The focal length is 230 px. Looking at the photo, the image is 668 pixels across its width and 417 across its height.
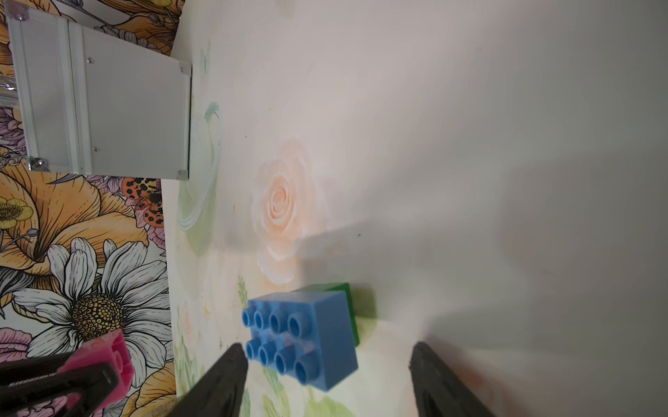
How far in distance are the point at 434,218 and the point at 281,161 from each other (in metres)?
0.123

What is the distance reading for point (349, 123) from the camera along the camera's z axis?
0.419ft

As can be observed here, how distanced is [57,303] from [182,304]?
288 mm

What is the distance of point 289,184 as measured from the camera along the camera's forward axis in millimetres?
173

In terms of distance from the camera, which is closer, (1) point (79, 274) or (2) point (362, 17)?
(2) point (362, 17)

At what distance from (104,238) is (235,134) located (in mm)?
565

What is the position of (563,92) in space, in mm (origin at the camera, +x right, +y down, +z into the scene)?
(68, -34, 68)

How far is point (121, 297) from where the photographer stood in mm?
572

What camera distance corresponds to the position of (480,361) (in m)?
0.086

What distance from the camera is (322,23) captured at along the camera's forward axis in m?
0.141

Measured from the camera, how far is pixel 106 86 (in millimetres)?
301

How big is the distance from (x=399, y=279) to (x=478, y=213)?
0.043 meters

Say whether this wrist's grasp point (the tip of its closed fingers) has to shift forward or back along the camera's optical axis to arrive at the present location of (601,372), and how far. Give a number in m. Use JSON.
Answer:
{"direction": "back", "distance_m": 0.031}

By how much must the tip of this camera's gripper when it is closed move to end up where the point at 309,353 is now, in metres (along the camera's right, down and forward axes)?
(-0.008, 0.003, 0.004)

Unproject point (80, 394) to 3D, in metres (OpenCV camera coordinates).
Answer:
(-0.139, 0.092, 0.130)

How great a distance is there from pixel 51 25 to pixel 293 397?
0.449 m

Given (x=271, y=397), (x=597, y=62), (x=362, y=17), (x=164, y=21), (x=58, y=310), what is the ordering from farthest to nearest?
(x=58, y=310)
(x=164, y=21)
(x=271, y=397)
(x=362, y=17)
(x=597, y=62)

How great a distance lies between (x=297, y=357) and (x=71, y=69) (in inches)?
16.23

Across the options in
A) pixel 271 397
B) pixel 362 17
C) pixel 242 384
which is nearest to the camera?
pixel 242 384

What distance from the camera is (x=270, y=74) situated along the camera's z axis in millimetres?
188

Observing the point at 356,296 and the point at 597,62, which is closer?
the point at 597,62

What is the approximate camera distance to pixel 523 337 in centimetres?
7.6

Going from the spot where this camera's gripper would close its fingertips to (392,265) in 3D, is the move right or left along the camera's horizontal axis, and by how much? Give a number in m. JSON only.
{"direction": "right", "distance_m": 0.030}

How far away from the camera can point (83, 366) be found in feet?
0.442

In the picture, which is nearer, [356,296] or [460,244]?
[460,244]

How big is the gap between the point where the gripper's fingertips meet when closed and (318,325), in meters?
0.010

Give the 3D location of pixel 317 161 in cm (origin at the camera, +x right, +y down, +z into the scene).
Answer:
(-0.6, -3.4, 14.9)
